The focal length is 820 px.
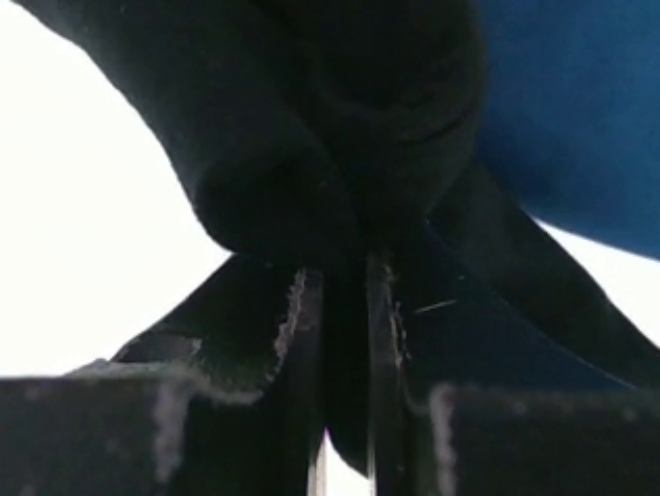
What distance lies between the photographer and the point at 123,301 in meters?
0.442

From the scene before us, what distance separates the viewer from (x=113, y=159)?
404 mm

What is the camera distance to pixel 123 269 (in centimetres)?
43.3

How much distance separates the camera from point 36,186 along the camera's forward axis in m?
0.424

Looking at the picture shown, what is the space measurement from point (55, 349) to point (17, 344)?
0.025 metres

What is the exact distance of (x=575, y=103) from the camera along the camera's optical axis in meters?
0.309

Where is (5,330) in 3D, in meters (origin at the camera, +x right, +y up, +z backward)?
(-0.187, -0.047, -0.475)

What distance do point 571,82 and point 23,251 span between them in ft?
0.987

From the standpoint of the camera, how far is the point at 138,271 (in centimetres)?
43.1

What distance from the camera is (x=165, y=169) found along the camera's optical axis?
0.397 meters

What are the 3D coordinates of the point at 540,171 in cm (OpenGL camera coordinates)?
(8.5, 3.1, -32.6)

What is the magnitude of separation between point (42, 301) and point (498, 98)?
0.281 m

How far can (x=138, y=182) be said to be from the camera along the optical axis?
406 millimetres

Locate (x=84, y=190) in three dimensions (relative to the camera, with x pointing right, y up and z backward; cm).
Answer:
(-12.5, 3.0, -41.7)

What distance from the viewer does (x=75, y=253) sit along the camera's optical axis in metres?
0.436
